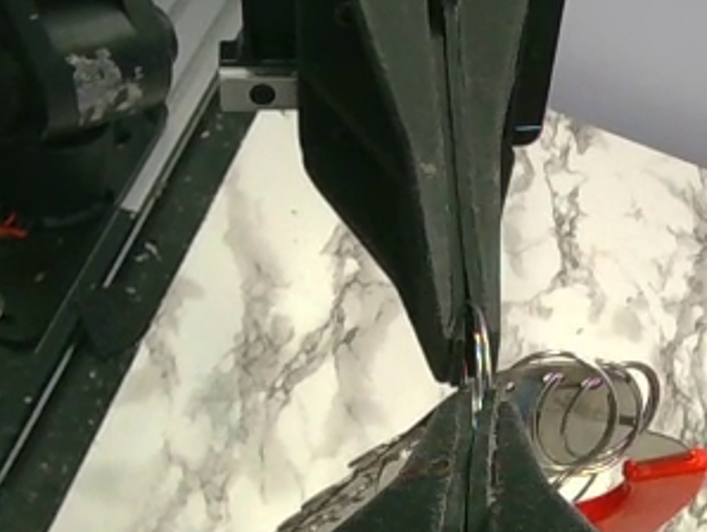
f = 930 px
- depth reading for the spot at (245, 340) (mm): 519
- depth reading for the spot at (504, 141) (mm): 179
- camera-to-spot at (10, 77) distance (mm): 438
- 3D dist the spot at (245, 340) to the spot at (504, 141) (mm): 357
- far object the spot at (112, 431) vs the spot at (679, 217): spot at (679, 217)
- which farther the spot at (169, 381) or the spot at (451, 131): spot at (169, 381)
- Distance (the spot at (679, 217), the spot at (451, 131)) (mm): 558
